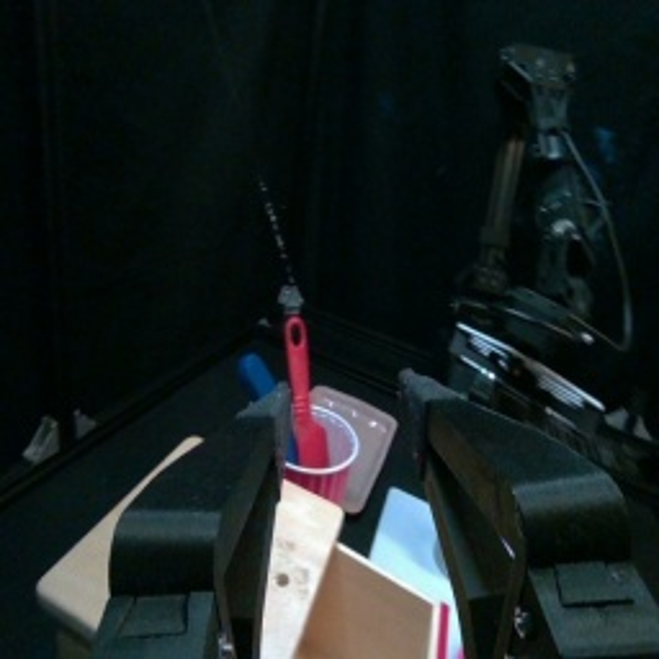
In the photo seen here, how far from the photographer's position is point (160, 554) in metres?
0.062

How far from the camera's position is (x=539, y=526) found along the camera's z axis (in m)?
0.061

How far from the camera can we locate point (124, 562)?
0.062m

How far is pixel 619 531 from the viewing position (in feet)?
0.198

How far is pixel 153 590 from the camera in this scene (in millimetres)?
62

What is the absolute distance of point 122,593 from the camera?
0.062 m

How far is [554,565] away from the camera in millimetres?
61

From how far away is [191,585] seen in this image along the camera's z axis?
0.062 m

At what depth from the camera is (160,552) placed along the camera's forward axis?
2.44 inches
